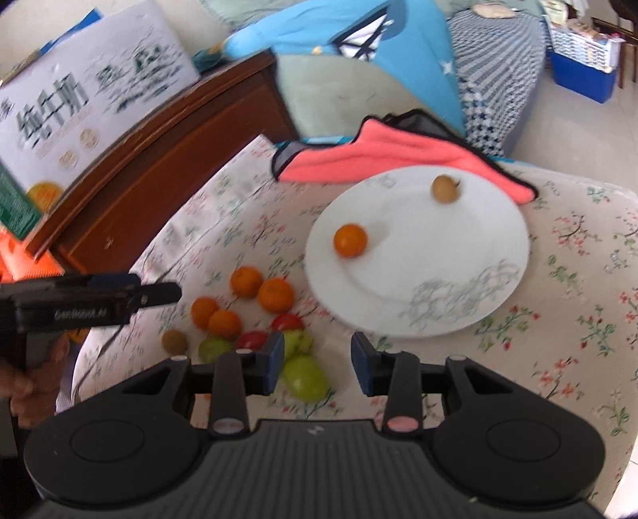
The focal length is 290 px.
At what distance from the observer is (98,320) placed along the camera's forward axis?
14.2 cm

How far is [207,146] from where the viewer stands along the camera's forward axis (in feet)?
1.371

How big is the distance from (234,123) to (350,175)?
0.229 metres

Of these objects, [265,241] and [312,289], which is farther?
[265,241]

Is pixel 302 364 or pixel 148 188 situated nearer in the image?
pixel 302 364

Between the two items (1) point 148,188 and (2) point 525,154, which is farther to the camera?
(2) point 525,154

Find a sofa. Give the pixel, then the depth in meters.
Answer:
(499, 68), 0.457 meters

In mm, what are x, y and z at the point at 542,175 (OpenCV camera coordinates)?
(263, -107, 254)

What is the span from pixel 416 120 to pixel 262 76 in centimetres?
28.5

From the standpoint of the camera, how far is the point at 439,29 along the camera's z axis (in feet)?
0.804

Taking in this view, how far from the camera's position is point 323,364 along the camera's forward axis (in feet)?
0.713

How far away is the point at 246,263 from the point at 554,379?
0.312 meters

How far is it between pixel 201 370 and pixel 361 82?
419 millimetres

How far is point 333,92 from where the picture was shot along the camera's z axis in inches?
16.22

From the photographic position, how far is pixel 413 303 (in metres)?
0.215

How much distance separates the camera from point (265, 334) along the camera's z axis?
0.787 feet

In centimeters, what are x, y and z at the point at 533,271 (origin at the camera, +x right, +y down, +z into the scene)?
(18.2, 0.2, 19.8)

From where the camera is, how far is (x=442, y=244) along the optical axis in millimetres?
244
